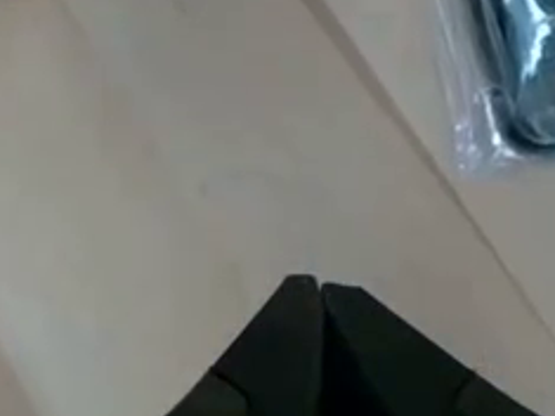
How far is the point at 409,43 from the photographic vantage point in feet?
0.455

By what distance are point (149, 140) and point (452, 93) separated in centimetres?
5.8

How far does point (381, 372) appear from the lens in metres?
0.077

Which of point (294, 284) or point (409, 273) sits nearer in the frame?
point (294, 284)

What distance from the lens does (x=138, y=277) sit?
0.150 m

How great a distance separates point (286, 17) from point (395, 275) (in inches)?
2.04

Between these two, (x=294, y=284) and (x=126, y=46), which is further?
(x=126, y=46)

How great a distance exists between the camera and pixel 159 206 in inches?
5.89

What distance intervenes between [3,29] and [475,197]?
0.102m

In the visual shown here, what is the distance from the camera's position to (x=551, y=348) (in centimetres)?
13.2

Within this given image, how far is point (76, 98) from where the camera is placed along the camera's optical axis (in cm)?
15.4

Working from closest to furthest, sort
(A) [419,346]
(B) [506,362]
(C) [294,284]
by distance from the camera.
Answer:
(A) [419,346] → (C) [294,284] → (B) [506,362]

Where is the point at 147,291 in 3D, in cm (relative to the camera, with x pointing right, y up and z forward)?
(-2.5, -1.6, 15.0)

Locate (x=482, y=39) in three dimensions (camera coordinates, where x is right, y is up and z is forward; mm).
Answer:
(36, 30, 136)

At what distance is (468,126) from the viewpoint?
0.446ft

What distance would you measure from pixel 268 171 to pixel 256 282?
0.82 inches

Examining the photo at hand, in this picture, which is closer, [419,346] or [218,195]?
[419,346]

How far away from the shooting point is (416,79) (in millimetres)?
138

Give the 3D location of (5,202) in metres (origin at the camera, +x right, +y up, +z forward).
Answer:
(-0.057, 0.001, 0.158)

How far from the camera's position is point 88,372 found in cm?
15.2

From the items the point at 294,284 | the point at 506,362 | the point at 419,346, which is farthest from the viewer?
the point at 506,362

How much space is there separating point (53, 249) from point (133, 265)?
1.8 centimetres
